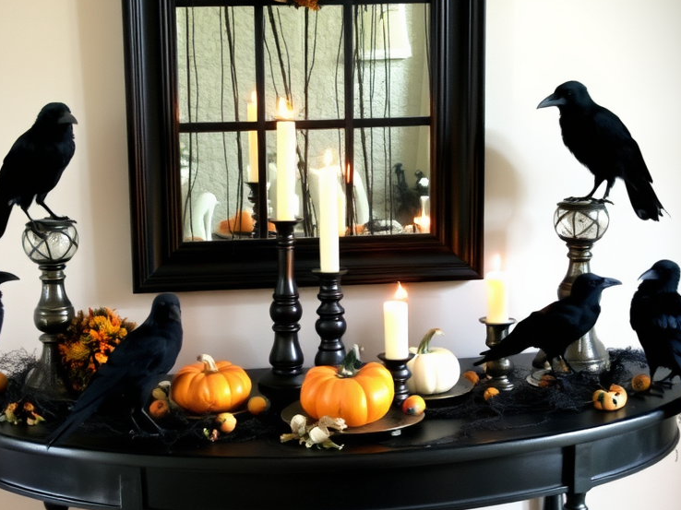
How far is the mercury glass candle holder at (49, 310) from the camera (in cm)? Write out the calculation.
Opposite edges: (49, 218), (49, 400)
Physical size: about 33.3 cm
Size in pixels = 400 - 218 = 182 px
Focal length: about 1020 px
Distance from the camera = focal length * physical size / size in pixels = 1020 * 33.3 / 182 = 186.6 cm
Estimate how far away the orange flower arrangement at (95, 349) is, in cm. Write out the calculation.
Opposite edges: (134, 322), (76, 393)
Physical size: about 16.6 cm
Size in pixels = sqrt((134 - 76)^2 + (393 - 322)^2) = 92 px
Distance from the camera = focal length * physical size / size in pixels = 1020 * 16.6 / 92 = 184.0 cm
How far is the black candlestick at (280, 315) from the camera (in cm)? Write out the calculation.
Opposite edges: (293, 221), (274, 392)
Physical size: about 33.4 cm
Size in pixels = sqrt((293 - 274)^2 + (392 - 221)^2) = 172 px
Distance from the camera = focal length * physical size / size in pixels = 1020 * 33.4 / 172 = 198.1 cm
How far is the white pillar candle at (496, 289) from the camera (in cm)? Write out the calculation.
Opposite edges: (496, 254), (496, 323)
Physical size: about 13.6 cm
Size in pixels = 323 - 254 = 69 px
Distance from the camera = focal length * physical size / size in pixels = 1020 * 13.6 / 69 = 201.0 cm
